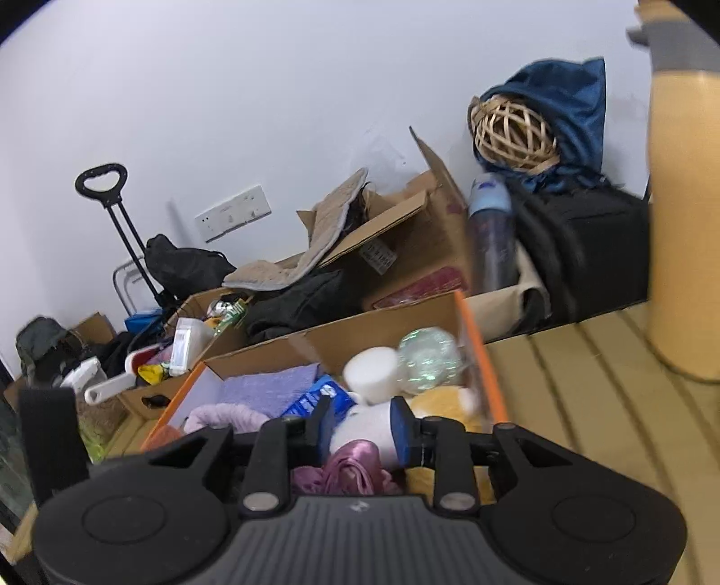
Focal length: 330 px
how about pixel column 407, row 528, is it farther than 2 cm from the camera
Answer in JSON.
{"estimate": true}

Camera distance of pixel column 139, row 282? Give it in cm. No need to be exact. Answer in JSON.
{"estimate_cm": 106}

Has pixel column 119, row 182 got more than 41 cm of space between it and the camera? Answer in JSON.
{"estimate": true}

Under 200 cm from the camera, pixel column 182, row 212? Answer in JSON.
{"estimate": true}

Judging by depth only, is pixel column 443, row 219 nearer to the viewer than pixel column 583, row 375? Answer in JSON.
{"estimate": false}

